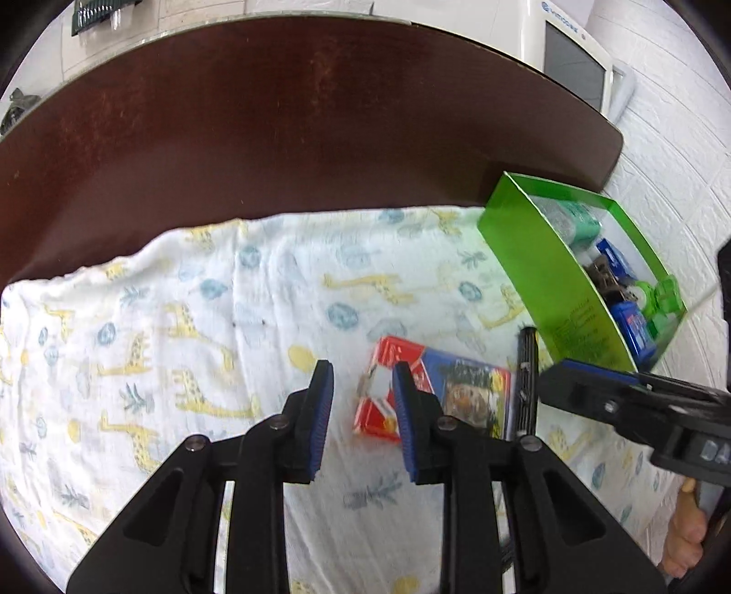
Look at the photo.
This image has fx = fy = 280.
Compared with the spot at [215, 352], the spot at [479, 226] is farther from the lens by 10.4 cm.
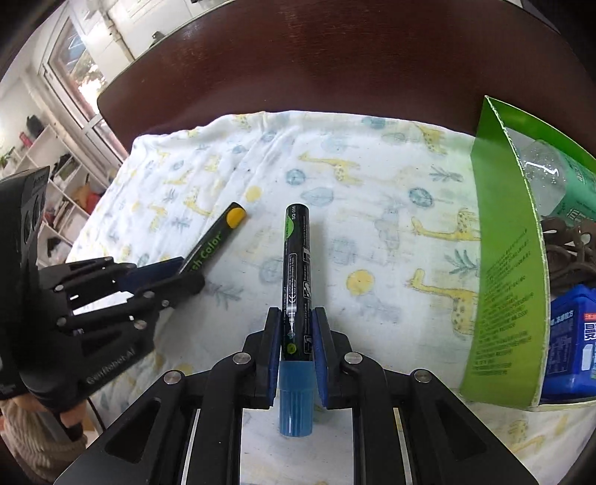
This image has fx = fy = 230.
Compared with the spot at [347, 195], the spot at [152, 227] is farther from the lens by 4.7 cm.
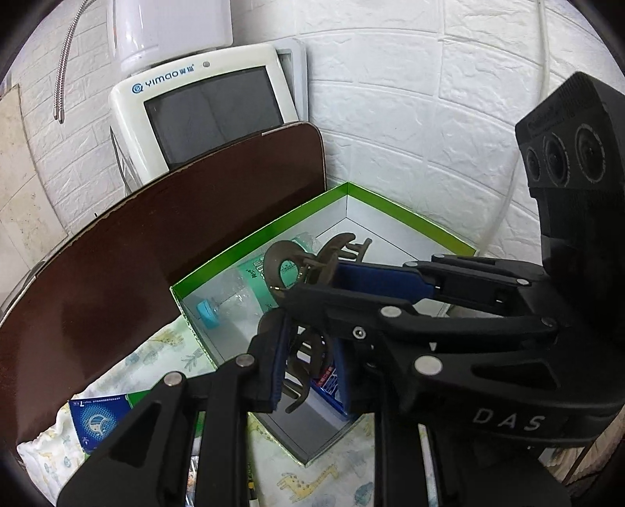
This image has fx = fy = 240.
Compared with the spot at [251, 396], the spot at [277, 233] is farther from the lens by 22.4 cm.
